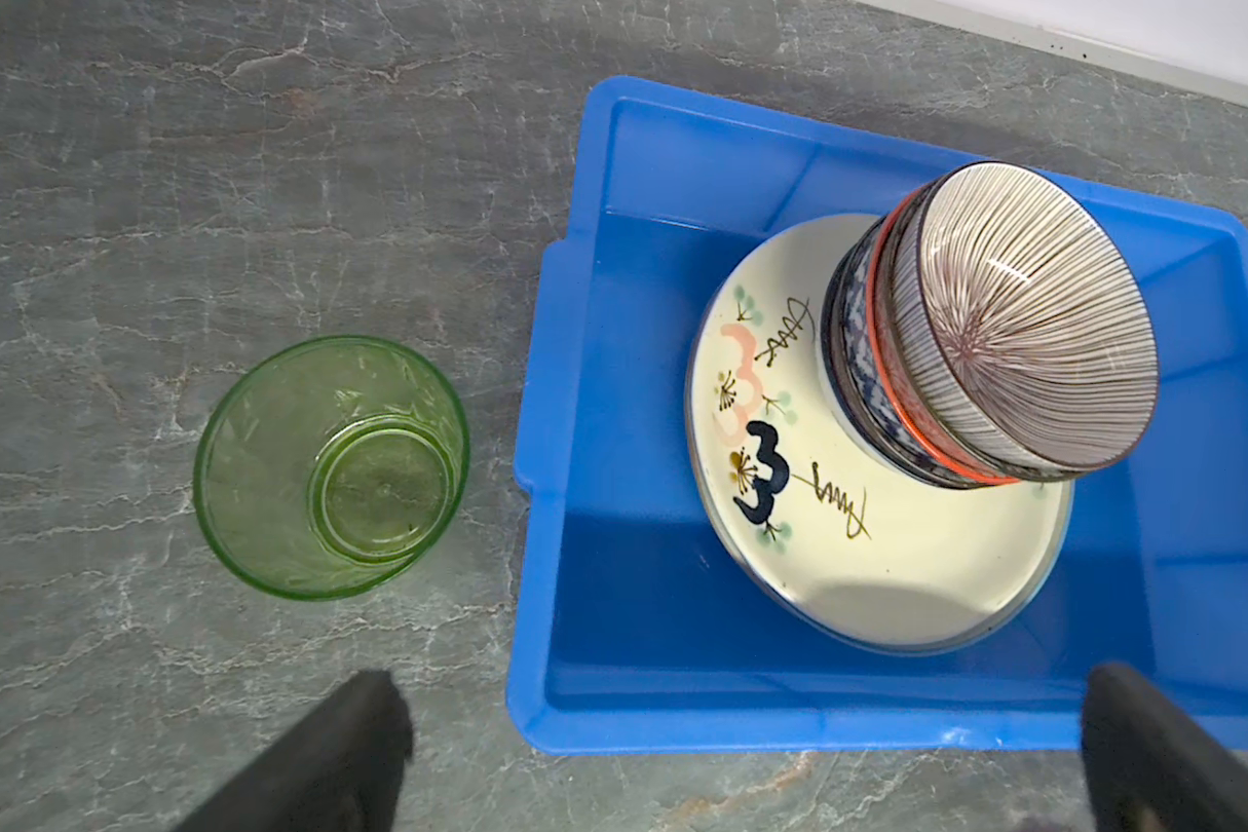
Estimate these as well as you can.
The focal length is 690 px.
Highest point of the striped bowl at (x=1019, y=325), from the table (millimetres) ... 166
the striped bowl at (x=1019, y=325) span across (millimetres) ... 115
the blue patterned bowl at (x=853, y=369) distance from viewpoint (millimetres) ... 276
